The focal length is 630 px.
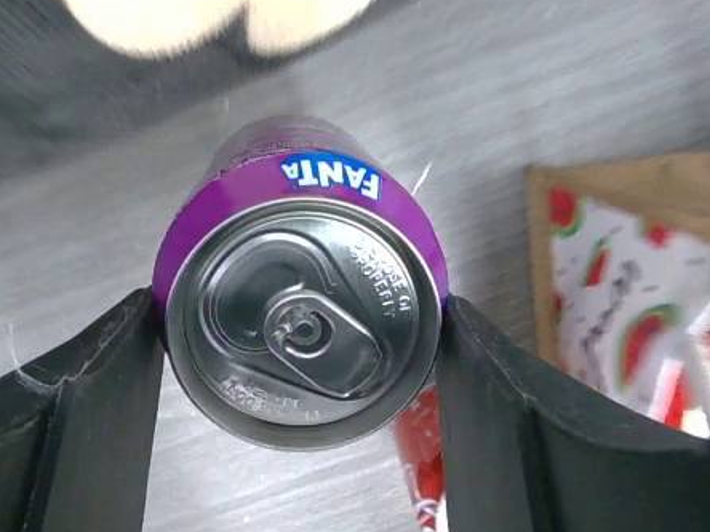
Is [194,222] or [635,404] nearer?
[194,222]

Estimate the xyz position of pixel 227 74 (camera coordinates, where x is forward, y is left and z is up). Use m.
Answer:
(0.190, 0.040, 0.060)

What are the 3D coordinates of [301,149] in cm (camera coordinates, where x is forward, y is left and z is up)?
(12.7, 1.1, 2.4)

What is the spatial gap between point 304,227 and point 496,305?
10.28 inches

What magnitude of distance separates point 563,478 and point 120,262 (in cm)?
30.5

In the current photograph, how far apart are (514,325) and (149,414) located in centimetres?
27.1

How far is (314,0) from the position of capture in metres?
0.166

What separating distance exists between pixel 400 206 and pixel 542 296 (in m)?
0.256

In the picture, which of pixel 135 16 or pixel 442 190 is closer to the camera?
pixel 135 16

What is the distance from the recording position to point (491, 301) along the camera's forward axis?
0.361 m

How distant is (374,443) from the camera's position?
372 mm

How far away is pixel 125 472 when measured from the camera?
0.112m

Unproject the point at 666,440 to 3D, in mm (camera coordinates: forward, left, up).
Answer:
(71, -34, -19)

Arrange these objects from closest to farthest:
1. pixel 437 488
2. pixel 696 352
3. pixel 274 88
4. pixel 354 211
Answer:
pixel 354 211 → pixel 696 352 → pixel 437 488 → pixel 274 88

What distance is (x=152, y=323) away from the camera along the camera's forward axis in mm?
129

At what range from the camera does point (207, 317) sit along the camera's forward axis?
0.121 metres

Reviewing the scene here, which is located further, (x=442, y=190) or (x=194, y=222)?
(x=442, y=190)

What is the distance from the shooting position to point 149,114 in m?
0.192

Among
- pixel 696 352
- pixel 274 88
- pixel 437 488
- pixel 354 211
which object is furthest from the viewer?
pixel 274 88

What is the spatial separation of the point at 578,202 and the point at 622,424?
0.254m

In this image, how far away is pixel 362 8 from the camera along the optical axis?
0.608 feet

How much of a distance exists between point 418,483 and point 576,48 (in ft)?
0.774

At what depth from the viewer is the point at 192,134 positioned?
327 mm
